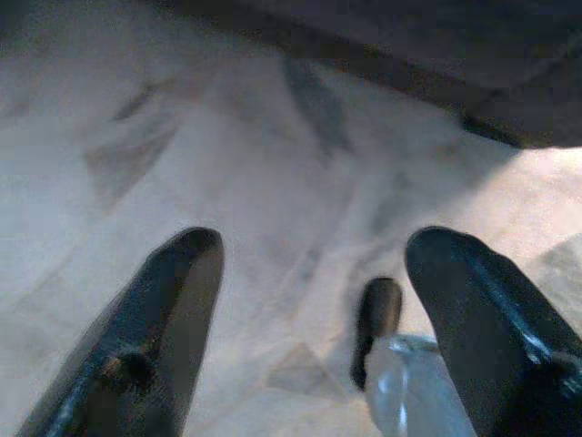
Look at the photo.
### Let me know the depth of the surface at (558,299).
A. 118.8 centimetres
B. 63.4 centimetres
B

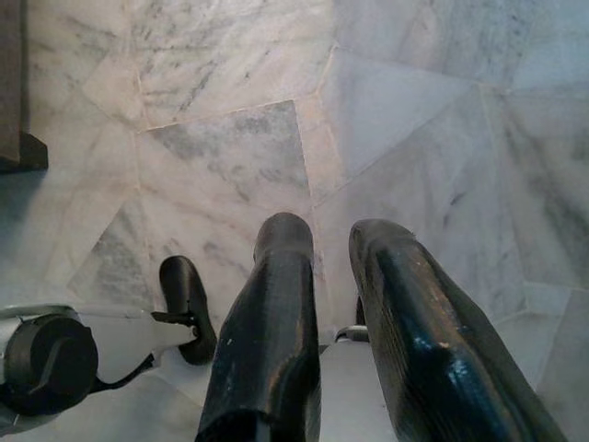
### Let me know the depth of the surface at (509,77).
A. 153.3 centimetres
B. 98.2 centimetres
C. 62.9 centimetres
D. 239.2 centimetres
C

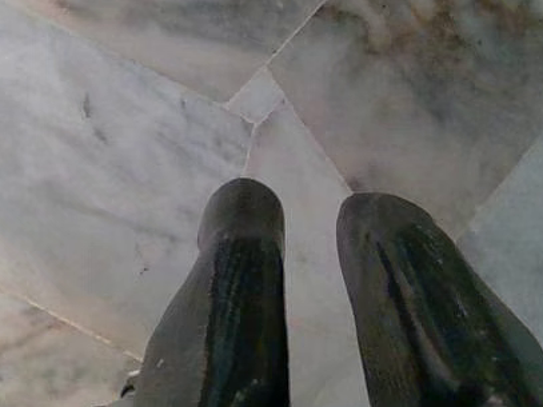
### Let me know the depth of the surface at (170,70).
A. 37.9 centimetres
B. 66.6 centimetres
B

